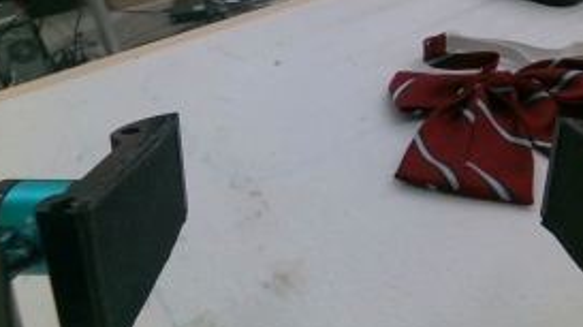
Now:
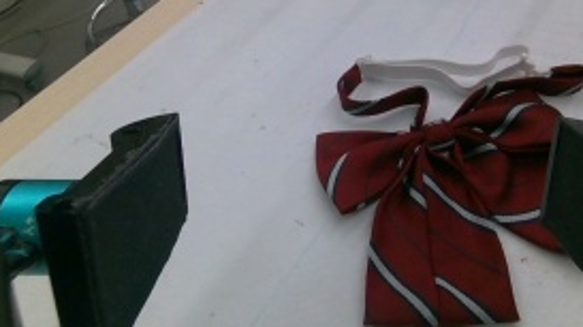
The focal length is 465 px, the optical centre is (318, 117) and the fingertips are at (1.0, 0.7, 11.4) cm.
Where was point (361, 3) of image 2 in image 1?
[464, 11]
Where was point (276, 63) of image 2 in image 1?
[379, 32]
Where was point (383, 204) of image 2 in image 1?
[437, 113]
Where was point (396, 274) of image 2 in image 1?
[432, 153]
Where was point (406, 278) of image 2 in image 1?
[441, 157]
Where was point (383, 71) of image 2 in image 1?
[466, 42]
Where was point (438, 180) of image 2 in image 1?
[490, 108]
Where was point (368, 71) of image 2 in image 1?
[453, 41]
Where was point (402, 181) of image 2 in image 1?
[458, 102]
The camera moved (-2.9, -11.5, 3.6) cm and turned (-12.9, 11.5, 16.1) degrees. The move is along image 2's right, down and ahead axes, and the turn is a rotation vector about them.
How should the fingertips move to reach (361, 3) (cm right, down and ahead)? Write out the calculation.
Same point in image 1: (464, 11)
Lens distortion: small
Without the rotation = (464, 11) rotated by (12.9, -11.5, -16.1) degrees = (324, -126)
Shift in y = -126 - 3 = -129 px
Pixels from centre = -126 - 117 = -243 px
Depth = (focal length * move down - pixels from centre * move ahead) / shift = (465 * (-11.5) - (-243) * 3.6) / (-129) = (-5347.5 - (-874.8)) / (-129) = -4472.7 / (-129) = 34.7 cm
Right of the camera = (x - centre x) * depth / focal length = (361 - 318) * 34.7 / 465 = 3.2 cm
Down from the camera = (y - centre y) * depth / focal length = (3 - 117) * 34.7 / 465 = -8.5 cm
From the fingertips = (right, down, depth) - fingertips = (3.2, -8.5, 34.7) - (1.0, 0.7, 11.4) = (2.2, -9.2, 23.3) cm
Between the fingers? no
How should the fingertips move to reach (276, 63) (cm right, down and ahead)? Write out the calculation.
Same point in image 1: (379, 32)
Lens distortion: small
Without the rotation = (379, 32) rotated by (12.9, -11.5, -16.1) degrees = (244, -83)
Shift in y = -83 - 63 = -146 px
Pixels from centre = -83 - 117 = -200 px
Depth = (focal length * move down - pixels from centre * move ahead) / shift = (465 * (-11.5) - (-200) * 3.6) / (-146) = (-5347.5 - (-720)) / (-146) = -4627.5 / (-146) = 31.7 cm
Right of the camera = (x - centre x) * depth / focal length = (276 - 318) * 31.7 / 465 = -2.9 cm
Down from the camera = (y - centre y) * depth / focal length = (63 - 117) * 31.7 / 465 = -3.7 cm
From the fingertips = (right, down, depth) - fingertips = (-2.9, -3.7, 31.7) - (1.0, 0.7, 11.4) = (-3.9, -4.4, 20.3) cm
Between the fingers? no
